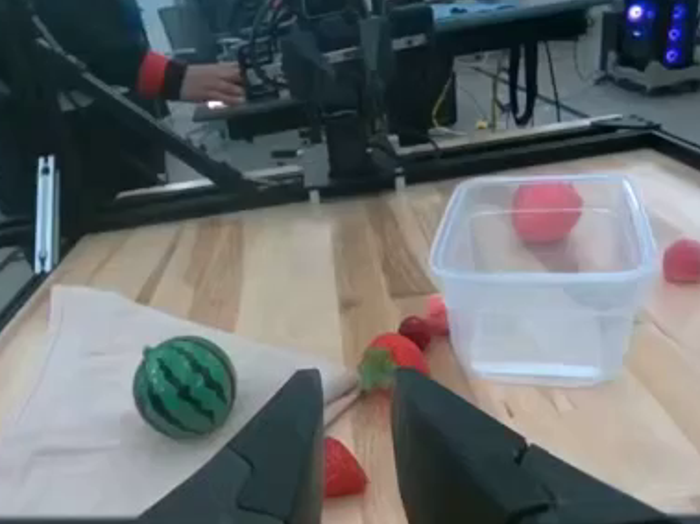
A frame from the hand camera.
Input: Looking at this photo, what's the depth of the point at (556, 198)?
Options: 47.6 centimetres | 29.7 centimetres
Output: 47.6 centimetres
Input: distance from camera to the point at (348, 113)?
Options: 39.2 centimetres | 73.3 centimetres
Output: 73.3 centimetres
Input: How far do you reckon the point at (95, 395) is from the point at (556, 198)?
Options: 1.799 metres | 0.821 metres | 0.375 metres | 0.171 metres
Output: 0.375 metres
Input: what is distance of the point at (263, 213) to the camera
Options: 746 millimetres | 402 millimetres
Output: 746 millimetres
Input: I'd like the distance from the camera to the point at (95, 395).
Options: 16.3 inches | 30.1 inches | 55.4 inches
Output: 16.3 inches
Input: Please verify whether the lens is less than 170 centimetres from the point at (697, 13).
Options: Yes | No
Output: No
